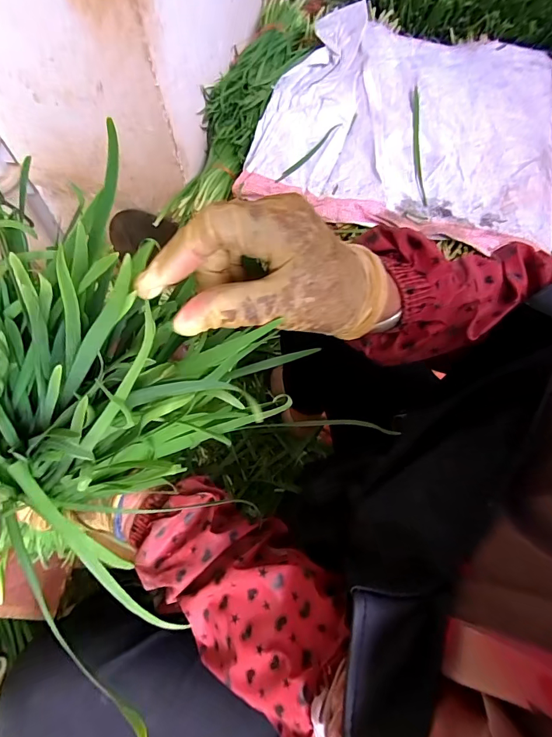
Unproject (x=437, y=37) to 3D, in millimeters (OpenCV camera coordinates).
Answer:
(373, -764, 882)

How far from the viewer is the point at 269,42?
83.9cm

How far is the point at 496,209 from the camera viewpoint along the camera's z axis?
0.683 metres

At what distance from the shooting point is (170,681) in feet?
1.251

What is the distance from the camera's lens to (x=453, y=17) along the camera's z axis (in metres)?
0.876

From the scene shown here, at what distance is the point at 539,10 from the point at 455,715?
1242 millimetres

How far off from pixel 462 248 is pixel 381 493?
0.514 m

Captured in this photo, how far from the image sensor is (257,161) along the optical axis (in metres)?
0.708

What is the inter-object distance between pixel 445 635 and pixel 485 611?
2.6cm

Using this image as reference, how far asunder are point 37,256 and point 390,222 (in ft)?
1.893

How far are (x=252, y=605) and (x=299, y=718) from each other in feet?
0.222

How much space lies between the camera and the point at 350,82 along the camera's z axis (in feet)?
2.395

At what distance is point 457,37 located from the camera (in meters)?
0.878

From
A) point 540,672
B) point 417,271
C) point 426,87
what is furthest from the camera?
point 426,87

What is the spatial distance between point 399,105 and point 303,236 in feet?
2.343

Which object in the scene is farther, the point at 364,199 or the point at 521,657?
the point at 364,199

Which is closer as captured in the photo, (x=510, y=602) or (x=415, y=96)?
(x=510, y=602)

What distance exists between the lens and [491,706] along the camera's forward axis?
16.8 centimetres

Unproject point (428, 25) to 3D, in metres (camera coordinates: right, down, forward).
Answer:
(0.351, -0.793, 0.881)

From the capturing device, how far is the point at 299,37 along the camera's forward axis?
0.878 metres

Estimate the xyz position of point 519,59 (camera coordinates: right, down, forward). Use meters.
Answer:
(0.498, -0.634, 0.786)

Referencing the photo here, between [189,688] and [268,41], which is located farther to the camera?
[268,41]

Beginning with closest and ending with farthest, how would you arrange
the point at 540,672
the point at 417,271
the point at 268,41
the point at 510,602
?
the point at 540,672 < the point at 510,602 < the point at 417,271 < the point at 268,41
